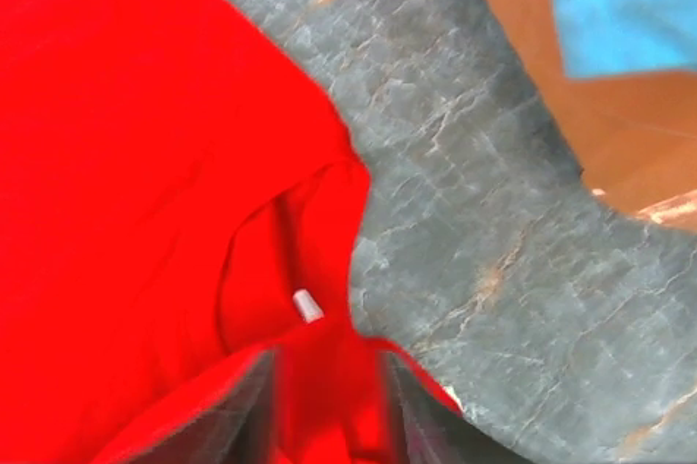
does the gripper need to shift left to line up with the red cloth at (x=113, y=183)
yes

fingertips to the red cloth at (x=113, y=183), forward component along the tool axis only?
13.8 cm

